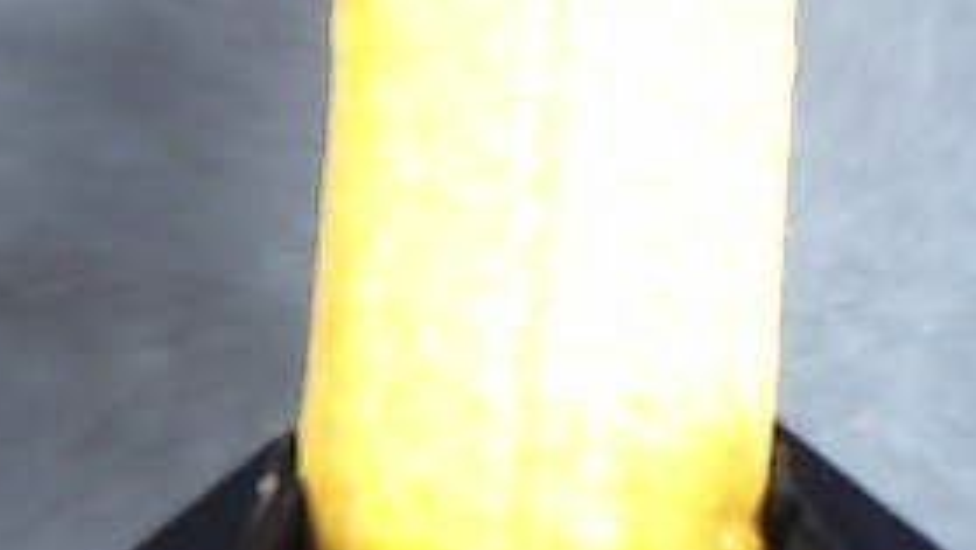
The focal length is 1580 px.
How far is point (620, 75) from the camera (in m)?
0.110
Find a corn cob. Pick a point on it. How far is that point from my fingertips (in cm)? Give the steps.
Where the fingertips would meet: pixel (529, 481), depth ≈ 13.3 cm
Corn cob: pixel (557, 267), depth ≈ 10.6 cm
Ahead = object depth − fingertip depth = 10.6 − 13.3 = -2.7 cm
Right of the fingertips ≈ 0.2 cm
Down from the fingertips ≈ -2.0 cm
Straight-line distance = √(ahead² + right² + down²) = √((-2.7)² + 0.2² + (-2.0)²) = 3.4 cm
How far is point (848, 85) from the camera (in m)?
0.267
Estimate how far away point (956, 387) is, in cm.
25.7
